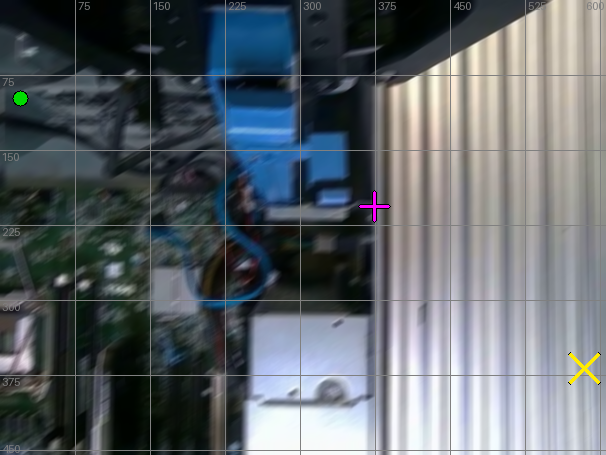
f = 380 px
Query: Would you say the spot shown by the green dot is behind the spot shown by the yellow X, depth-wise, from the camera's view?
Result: No.
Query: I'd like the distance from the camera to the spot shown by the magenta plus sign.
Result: 19.8 centimetres.
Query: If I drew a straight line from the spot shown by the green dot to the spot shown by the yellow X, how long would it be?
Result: 53.3 centimetres.
